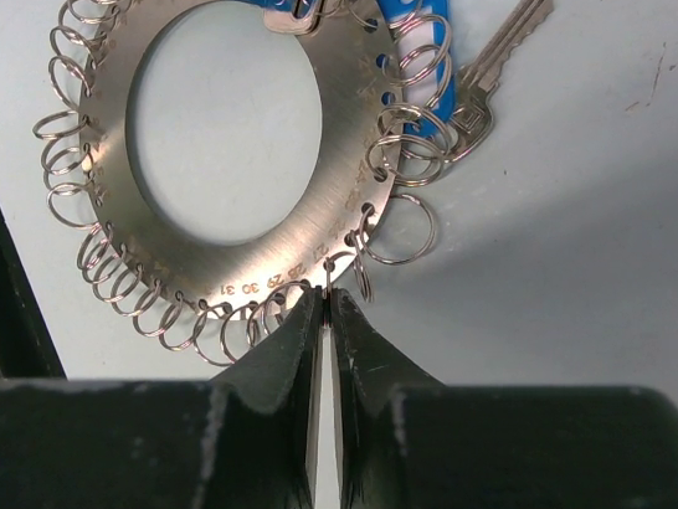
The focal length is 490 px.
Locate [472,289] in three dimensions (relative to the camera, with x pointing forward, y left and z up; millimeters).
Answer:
(145, -39, -10)

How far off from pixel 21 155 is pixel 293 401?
22.0 centimetres

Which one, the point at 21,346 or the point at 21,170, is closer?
the point at 21,170

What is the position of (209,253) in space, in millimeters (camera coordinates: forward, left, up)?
(182, 49, 0)

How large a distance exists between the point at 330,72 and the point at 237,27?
0.042 meters

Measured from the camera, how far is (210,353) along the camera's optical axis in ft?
0.615

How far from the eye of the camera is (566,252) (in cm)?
13.4

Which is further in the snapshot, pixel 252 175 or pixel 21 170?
pixel 21 170

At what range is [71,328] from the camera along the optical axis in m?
0.220

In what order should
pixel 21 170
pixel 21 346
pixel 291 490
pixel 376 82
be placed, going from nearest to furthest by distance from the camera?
pixel 291 490 → pixel 376 82 → pixel 21 170 → pixel 21 346

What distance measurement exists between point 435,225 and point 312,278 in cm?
4.5

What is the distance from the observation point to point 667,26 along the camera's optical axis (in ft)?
0.390

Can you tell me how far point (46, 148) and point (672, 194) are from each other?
0.237 m

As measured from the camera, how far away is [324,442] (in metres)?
0.170

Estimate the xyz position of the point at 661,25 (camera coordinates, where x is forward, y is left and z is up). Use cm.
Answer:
(11.9, -8.0, 5.7)

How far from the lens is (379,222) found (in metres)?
0.153

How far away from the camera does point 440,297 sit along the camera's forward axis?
149 millimetres

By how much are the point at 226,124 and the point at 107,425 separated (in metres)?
0.155

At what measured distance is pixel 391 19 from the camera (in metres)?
0.145

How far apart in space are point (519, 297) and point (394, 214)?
0.145 feet

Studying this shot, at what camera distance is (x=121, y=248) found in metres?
0.200

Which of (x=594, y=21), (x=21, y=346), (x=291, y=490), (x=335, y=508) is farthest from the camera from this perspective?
(x=21, y=346)

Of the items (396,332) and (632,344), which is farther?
(396,332)
